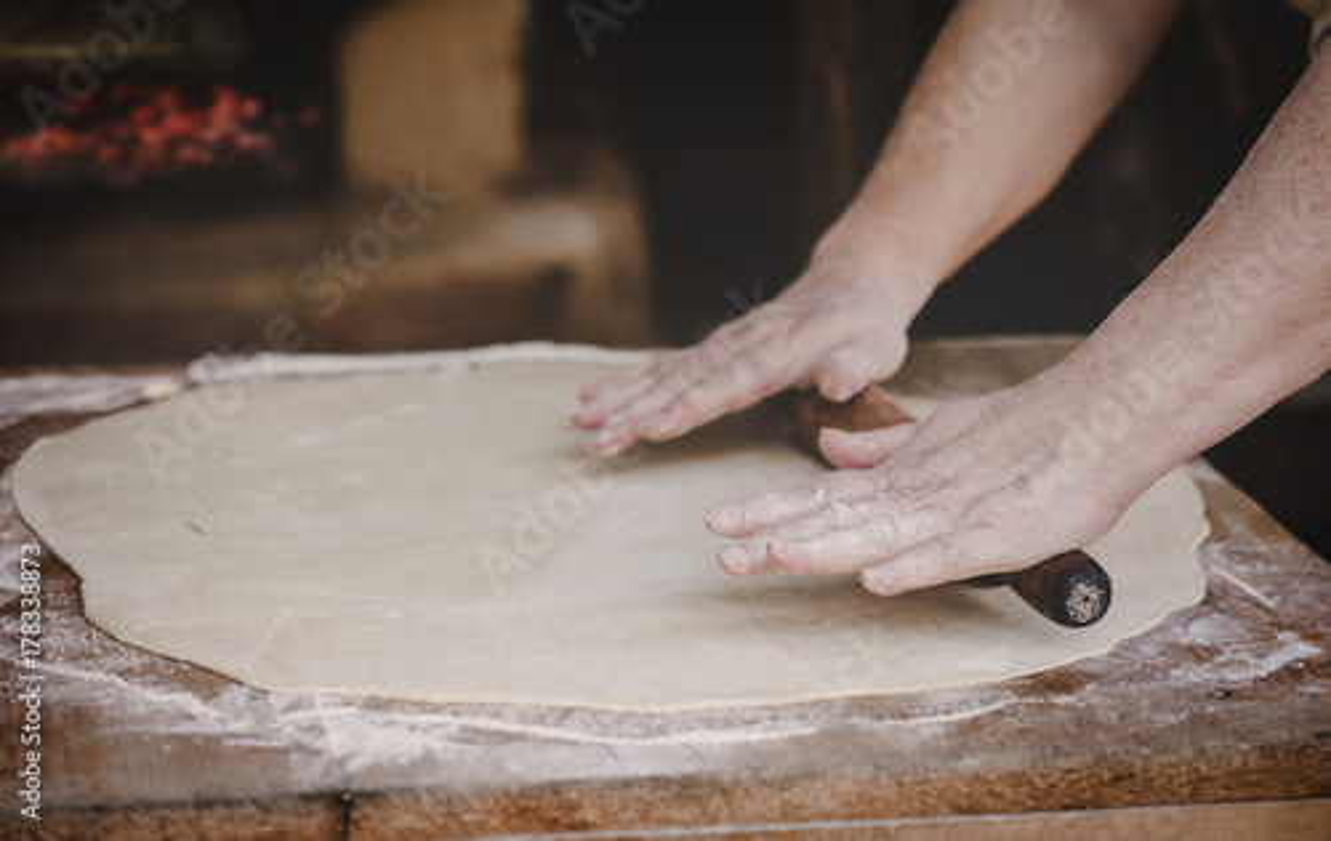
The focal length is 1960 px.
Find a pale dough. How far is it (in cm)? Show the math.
Position in the image: (509, 554)
Edges: (14, 491), (1188, 602)
Span in the image = √((1188 - 14)² + (602 - 491)²) = 1179 px
True span ≈ 56.2 cm
Distance = focal length × true span / span in the image = 1960 × 56.2 / 1179 = 93.4 cm
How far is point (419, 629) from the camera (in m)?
0.857
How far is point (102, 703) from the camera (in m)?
0.806
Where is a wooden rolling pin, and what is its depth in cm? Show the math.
Position in the image: (1036, 584)
Edges: (799, 392), (1100, 616)
Span in the image = √((1100 - 799)² + (616 - 392)²) = 375 px
True span ≈ 15.9 cm
Distance = focal length × true span / span in the image = 1960 × 15.9 / 375 = 83.1 cm
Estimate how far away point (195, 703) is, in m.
0.804
